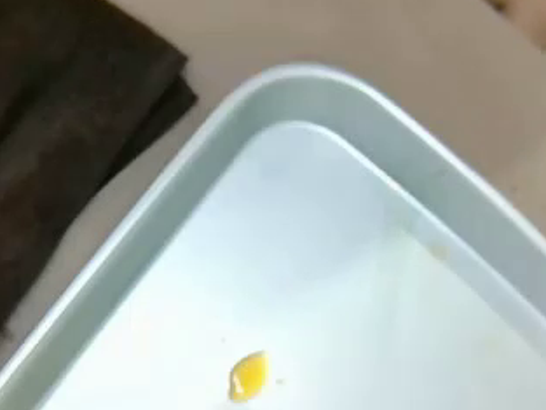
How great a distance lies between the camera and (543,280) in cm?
29.3

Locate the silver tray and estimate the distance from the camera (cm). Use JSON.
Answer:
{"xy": [529, 293], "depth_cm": 29.8}

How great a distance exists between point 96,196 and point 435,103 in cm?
17.5

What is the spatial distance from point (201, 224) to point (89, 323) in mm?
62

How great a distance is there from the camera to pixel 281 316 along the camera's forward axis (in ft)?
0.855

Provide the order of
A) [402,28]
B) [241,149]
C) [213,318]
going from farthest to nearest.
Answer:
[402,28] > [241,149] > [213,318]

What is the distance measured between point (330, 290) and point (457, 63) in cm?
15.0

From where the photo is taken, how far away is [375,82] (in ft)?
1.025

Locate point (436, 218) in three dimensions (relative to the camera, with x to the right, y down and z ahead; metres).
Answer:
(0.078, 0.005, 0.295)

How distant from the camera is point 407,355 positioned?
27.3cm

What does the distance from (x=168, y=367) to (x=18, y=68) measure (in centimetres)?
14.0

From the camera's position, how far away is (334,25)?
12.44 inches

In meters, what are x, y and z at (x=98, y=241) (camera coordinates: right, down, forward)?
(-0.070, 0.014, 0.250)

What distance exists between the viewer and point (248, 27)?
0.301m

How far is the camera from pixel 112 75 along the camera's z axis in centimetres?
26.1

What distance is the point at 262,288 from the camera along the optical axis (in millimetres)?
262

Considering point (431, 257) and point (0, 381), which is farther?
point (431, 257)

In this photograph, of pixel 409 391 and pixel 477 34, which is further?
pixel 477 34
